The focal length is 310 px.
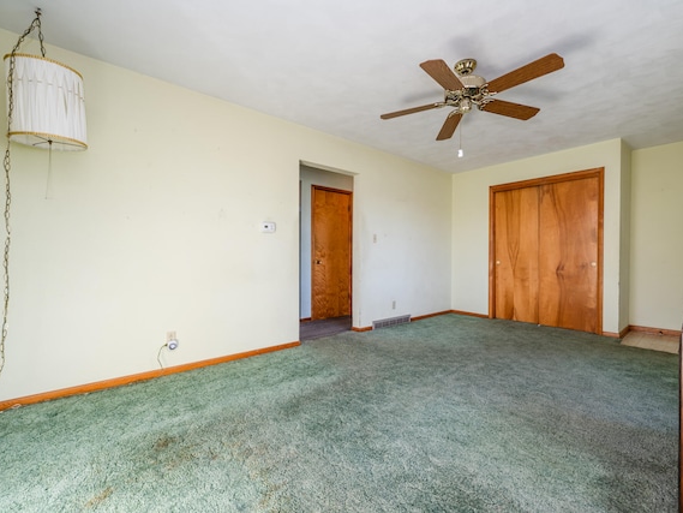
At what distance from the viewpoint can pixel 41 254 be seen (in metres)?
2.30

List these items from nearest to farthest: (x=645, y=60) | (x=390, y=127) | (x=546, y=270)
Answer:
(x=645, y=60) < (x=390, y=127) < (x=546, y=270)

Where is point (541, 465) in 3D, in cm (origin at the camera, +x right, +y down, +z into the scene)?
(103, 108, 160)

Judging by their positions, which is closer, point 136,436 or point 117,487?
point 117,487

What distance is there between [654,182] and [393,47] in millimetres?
4413

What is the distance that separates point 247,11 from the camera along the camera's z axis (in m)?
1.96

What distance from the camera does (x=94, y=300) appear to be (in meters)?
2.49

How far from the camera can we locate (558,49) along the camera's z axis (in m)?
2.28

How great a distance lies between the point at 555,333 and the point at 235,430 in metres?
4.26

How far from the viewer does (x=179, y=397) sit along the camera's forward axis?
7.75 ft

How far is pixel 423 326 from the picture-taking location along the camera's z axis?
185 inches

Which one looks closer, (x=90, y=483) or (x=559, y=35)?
(x=90, y=483)

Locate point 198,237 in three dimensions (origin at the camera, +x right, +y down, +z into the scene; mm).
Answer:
(-1364, -183, 3004)

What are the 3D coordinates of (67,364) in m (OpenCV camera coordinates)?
(-2.08, 0.82, 2.40)

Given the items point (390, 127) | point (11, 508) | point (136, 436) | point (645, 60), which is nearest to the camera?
point (11, 508)

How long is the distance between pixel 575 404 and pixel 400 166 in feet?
12.2

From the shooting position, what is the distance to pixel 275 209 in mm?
3543

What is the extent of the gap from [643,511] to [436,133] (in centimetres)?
361

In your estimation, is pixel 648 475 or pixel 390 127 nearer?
pixel 648 475

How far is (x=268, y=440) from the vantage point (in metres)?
1.82

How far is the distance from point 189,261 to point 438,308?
4.19 metres

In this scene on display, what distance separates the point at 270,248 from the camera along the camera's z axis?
351 centimetres

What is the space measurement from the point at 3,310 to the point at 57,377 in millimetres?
600
